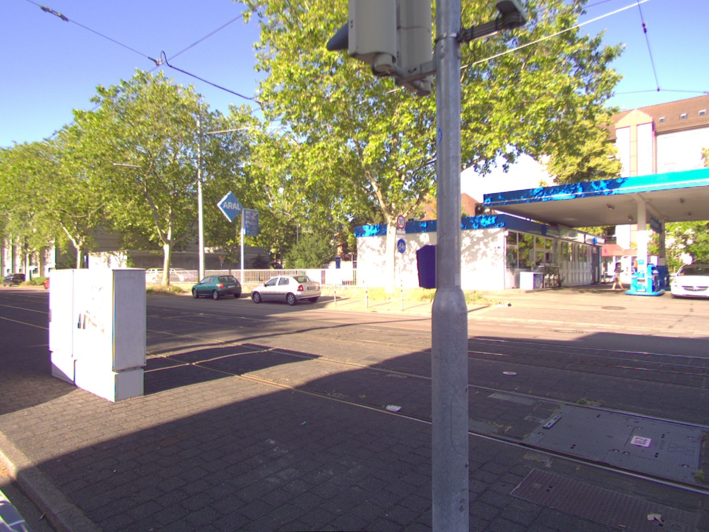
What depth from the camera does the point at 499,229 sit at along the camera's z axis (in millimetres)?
23286

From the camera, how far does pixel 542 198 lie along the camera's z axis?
21.8 m

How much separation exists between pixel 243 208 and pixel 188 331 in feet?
78.6

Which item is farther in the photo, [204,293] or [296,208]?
[296,208]

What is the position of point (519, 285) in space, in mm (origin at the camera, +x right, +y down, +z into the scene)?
(9037, 1032, 24918)

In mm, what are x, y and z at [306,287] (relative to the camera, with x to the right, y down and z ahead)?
(-2317, 1032, 21104)

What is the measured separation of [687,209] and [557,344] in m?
23.3

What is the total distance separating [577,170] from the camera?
164 ft

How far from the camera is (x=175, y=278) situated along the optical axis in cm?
3587

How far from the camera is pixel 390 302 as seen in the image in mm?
20812

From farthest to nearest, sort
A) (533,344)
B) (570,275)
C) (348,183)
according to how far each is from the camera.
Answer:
(570,275) → (348,183) → (533,344)

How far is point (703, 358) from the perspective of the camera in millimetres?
7062

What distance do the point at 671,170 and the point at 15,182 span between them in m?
48.1

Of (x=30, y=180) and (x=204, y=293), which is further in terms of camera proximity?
(x=30, y=180)

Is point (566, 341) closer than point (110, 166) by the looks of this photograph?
Yes

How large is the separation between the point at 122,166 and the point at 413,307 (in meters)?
19.3

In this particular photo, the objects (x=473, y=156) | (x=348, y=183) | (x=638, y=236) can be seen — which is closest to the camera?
(x=473, y=156)

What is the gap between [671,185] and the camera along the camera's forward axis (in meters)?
18.8

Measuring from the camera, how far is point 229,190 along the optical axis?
113 ft

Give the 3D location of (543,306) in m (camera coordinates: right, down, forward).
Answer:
(7.34, 1.54, 17.67)

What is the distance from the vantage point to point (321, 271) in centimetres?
3153

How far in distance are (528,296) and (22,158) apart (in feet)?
150

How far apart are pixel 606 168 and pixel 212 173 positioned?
41.8 m
